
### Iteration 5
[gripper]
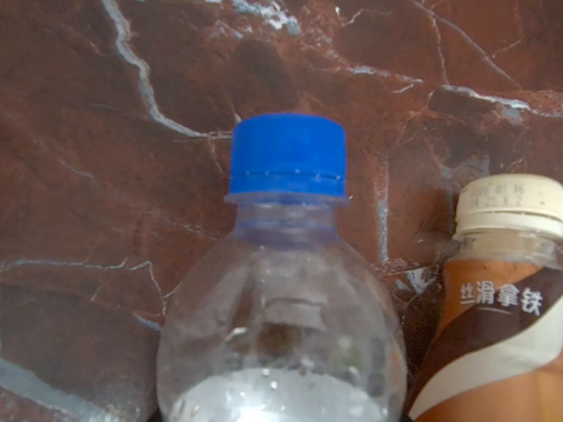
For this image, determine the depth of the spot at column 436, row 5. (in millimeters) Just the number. 132
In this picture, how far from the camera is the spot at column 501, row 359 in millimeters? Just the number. 93

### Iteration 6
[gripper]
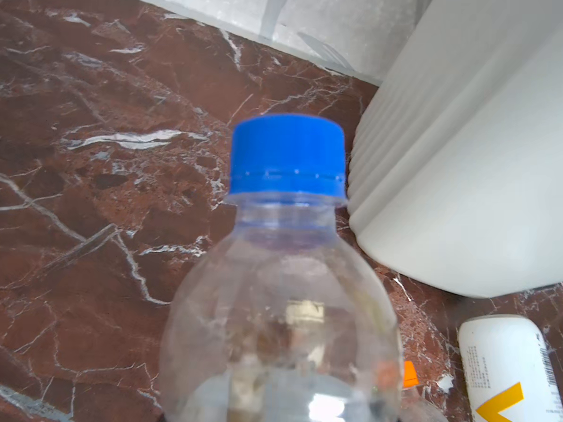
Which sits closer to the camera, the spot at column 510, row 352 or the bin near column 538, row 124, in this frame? bin near column 538, row 124
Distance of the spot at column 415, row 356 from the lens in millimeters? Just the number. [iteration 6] 304

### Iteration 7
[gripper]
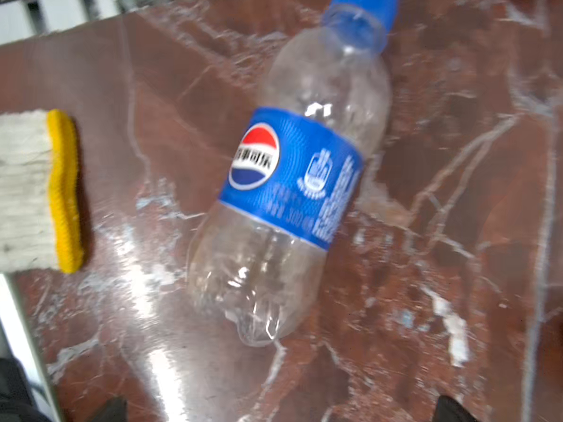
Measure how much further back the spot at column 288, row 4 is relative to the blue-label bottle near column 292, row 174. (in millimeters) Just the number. 41
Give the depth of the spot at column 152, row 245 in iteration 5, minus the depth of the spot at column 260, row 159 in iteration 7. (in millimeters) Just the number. -42
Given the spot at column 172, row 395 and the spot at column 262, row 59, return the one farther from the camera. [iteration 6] spot at column 262, row 59
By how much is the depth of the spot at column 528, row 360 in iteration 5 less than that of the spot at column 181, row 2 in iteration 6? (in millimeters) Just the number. 347
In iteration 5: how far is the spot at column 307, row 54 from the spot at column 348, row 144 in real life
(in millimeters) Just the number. 34
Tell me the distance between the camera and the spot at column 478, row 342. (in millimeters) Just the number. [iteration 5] 97
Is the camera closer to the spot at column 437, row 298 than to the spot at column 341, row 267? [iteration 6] No.
